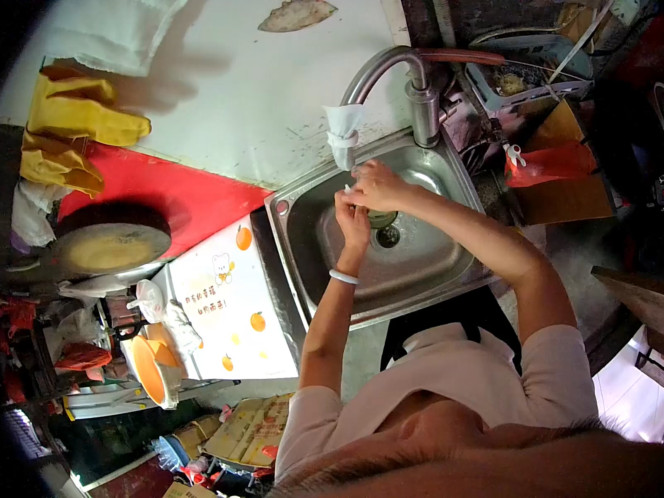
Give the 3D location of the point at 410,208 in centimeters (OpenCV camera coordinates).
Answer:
(11.2, -5.8, 34.7)

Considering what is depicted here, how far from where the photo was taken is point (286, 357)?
0.673 meters

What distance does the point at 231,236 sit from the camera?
0.735 m

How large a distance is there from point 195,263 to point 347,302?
2.072ft

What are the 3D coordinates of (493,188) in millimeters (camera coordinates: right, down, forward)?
(820, -311, 1087)

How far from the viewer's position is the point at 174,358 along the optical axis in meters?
0.857

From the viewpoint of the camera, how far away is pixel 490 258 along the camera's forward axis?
281mm

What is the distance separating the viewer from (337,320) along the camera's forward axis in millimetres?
429

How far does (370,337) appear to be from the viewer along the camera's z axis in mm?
1341

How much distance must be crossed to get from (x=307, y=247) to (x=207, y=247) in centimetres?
34.0

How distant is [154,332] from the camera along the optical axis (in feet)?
3.160

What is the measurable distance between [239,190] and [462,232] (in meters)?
0.502

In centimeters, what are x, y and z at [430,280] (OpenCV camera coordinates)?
(27.2, 8.8, 66.5)

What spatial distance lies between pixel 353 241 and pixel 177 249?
0.680 metres

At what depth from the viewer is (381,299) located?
0.740m

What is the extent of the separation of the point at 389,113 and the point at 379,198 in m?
0.205

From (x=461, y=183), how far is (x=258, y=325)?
65.7 centimetres

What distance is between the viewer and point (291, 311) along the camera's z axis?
689mm
